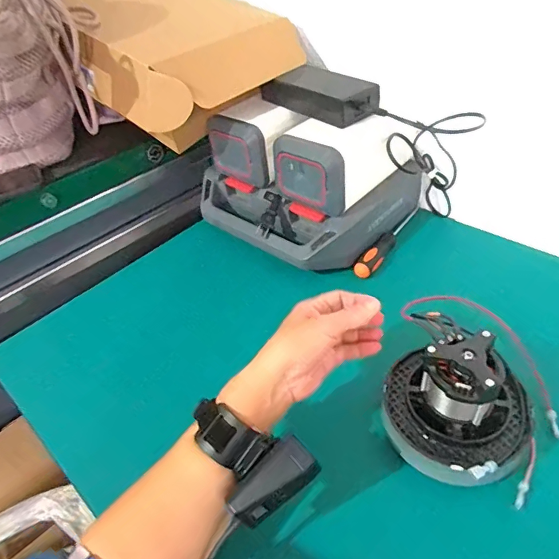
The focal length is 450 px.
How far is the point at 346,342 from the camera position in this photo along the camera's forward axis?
1.456 ft

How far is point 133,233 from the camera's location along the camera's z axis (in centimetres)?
76.4

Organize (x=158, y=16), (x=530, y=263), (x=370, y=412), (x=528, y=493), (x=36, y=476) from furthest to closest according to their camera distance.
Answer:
1. (x=36, y=476)
2. (x=158, y=16)
3. (x=530, y=263)
4. (x=370, y=412)
5. (x=528, y=493)

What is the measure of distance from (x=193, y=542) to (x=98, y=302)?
1.343 feet

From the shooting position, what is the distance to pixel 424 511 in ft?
1.247

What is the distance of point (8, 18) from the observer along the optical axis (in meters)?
0.497

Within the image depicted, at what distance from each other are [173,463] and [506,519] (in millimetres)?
274

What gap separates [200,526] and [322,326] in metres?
0.178

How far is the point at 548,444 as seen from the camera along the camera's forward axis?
1.339 feet

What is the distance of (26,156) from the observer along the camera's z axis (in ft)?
2.005

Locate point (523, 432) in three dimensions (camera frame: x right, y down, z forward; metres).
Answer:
(0.209, 0.132, 0.382)

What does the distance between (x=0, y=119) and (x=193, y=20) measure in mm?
361

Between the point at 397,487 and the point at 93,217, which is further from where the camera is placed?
the point at 93,217

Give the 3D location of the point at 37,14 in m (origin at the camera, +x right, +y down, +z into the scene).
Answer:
(-0.296, -0.324, 0.544)

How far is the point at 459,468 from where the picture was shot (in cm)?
36.2

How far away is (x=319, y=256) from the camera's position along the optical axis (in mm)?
587

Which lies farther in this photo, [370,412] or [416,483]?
[370,412]

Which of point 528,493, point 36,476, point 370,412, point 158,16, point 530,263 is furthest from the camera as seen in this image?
point 36,476

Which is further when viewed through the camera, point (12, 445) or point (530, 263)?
point (12, 445)

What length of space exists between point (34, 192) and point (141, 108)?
0.181 meters

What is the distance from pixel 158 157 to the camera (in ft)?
2.361

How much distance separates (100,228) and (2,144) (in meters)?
0.178

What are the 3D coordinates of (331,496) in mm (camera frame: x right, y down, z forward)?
(47, 194, 397)
